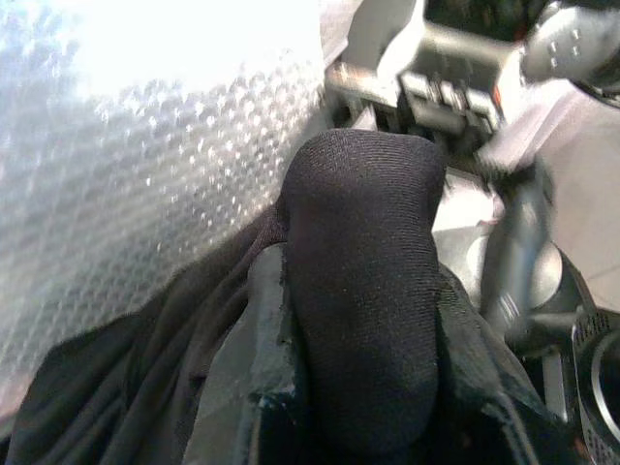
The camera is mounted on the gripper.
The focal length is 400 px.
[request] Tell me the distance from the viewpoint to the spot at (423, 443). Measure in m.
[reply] 0.06 m.
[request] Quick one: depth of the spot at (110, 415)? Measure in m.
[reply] 0.18 m.
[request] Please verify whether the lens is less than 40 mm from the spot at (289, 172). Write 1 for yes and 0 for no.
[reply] 0
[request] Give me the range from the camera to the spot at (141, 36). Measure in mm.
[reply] 132 mm.
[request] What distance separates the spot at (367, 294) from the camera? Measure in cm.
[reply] 7 cm.
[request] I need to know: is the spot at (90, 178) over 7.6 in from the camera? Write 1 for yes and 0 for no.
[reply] 0
